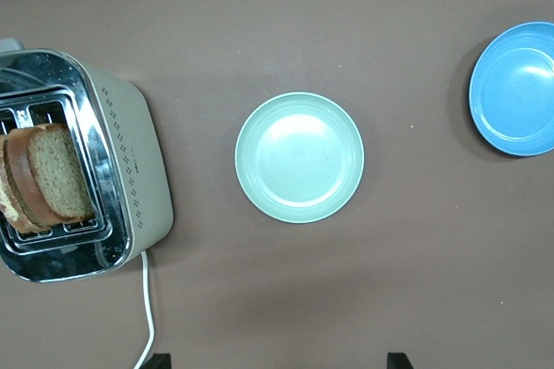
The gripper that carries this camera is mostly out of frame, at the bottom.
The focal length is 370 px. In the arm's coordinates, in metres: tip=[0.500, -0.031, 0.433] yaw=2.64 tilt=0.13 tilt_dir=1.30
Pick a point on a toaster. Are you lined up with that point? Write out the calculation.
Toaster: at (47, 87)
Spot straight below the gripper: (289, 205)
Offset right in the image ≈ -0.246 m
Offset up in the image ≈ 0.160 m
Image right, in the arm's axes = (cos(yaw), sin(yaw)) = (cos(2.64), sin(2.64)) = (-0.877, 0.481)
Image up, in the arm's axes = (-sin(yaw), cos(yaw)) = (-0.481, -0.877)
Move = offset right * image right + offset up * image up = -0.246 * (-0.877, 0.481) + 0.160 * (-0.481, -0.877) = (0.139, -0.259) m
New position = tip + move = (0.500, -0.031) + (0.139, -0.259) = (0.639, -0.290) m
Distance to move = sqrt(0.139^2 + (-0.259)^2) = 0.294 m
Lined up (within 0.02 m)? 0.294 >= 0.02, so no
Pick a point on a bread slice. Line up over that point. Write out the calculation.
Bread slice: at (42, 154)
Spot straight below the gripper: (289, 205)
Offset right in the image ≈ -0.246 m
Offset up in the image ≈ 0.091 m
Image right, in the arm's axes = (cos(yaw), sin(yaw)) = (cos(2.64), sin(2.64)) = (-0.877, 0.481)
Image up, in the arm's axes = (-sin(yaw), cos(yaw)) = (-0.481, -0.877)
Move = offset right * image right + offset up * image up = -0.246 * (-0.877, 0.481) + 0.091 * (-0.481, -0.877) = (0.172, -0.198) m
New position = tip + move = (0.500, -0.031) + (0.172, -0.198) = (0.672, -0.229) m
Distance to move = sqrt(0.172^2 + (-0.198)^2) = 0.262 m
Lined up already (within 0.02 m)? 0.262 >= 0.02, so no
